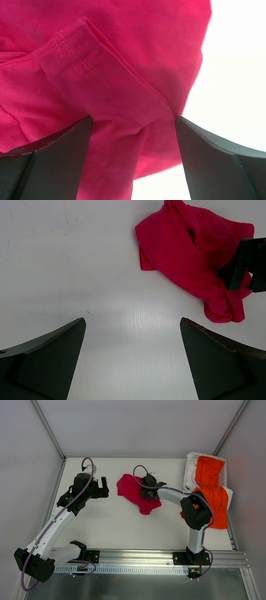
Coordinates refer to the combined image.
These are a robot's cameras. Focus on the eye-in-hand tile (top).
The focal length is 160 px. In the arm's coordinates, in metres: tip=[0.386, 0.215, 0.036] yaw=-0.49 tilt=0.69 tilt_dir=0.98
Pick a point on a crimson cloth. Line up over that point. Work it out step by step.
Crimson cloth: pixel (117, 62)
Where the gripper would land: (131, 121)
Offset right in the image ≈ -0.012 m
Offset up in the image ≈ 0.052 m
Image right, in the arm's axes = (cos(yaw), sin(yaw)) = (cos(-0.49), sin(-0.49)) = (0.882, -0.471)
Image up, in the arm's axes = (-sin(yaw), cos(yaw)) = (0.471, 0.882)
Move = offset right · image right + offset up · image up = -0.012 · (0.882, -0.471) + 0.052 · (0.471, 0.882) = (0.014, 0.052) m
Goal = tip + move = (0.386, 0.215) + (0.014, 0.052) = (0.400, 0.267) m
Length of the move = √(0.014² + 0.052²) = 0.054 m
Already lined up (within 0.02 m)? 0.054 ≥ 0.02, so no
